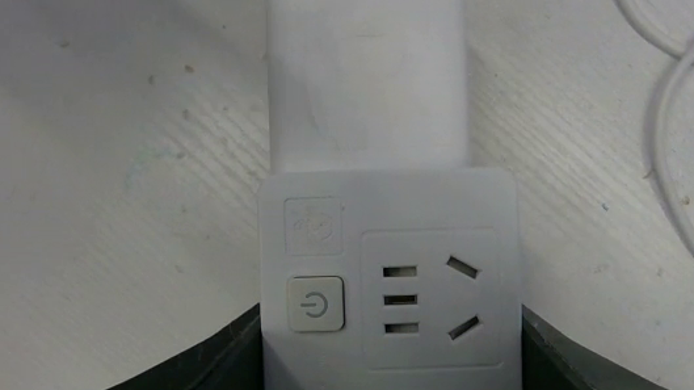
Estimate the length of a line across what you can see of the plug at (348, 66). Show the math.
True span ~ 5.1 cm
Endpoints: (268, 69), (466, 63)
Span in pixels = sqrt((466 - 268)**2 + (69 - 63)**2) = 198 px
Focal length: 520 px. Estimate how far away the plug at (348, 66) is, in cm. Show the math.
Depth = focal length * true span / span in pixels = 520 * 5.1 / 198 = 13.4 cm
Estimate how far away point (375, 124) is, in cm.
13.1
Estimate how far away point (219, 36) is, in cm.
18.6
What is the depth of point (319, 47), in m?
0.130
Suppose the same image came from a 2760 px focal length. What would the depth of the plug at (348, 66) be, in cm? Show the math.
Depth = focal length * true span / span in pixels = 2760 * 5.1 / 198 = 71.1 cm
